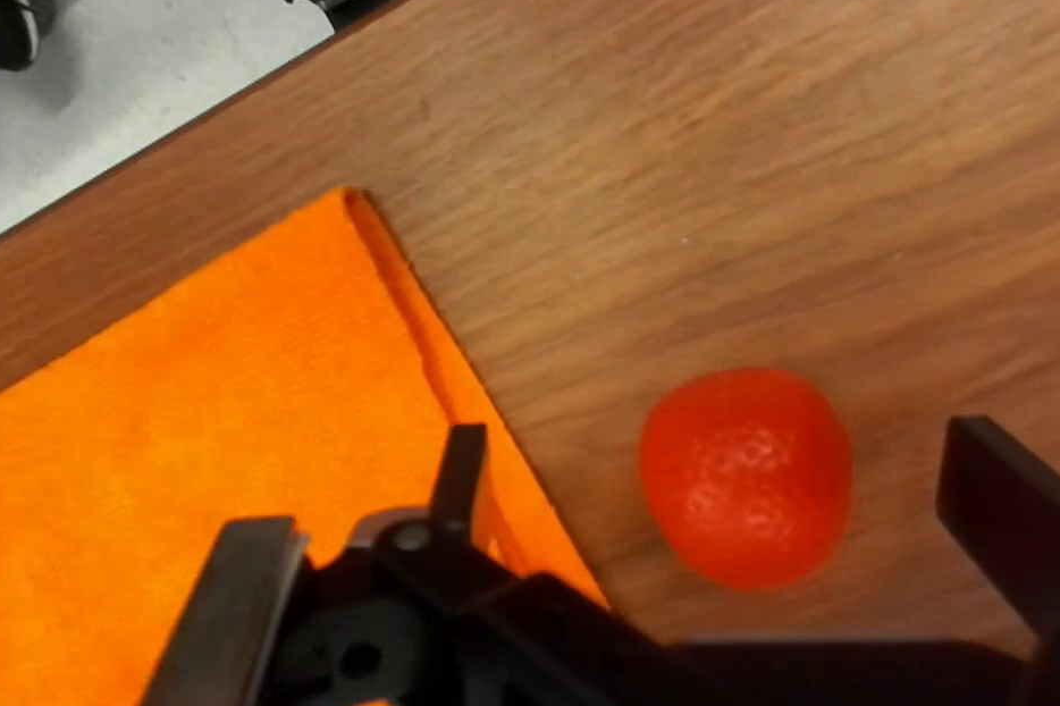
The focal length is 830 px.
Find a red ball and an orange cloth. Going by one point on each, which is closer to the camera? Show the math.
Red ball: pixel (743, 436), depth ≈ 15.8 cm
Orange cloth: pixel (265, 398), depth ≈ 20.4 cm
Comparison: 15.8 < 20.4
Closer: red ball
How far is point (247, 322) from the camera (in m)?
0.203
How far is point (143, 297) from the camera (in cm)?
22.2
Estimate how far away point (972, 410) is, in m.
0.181
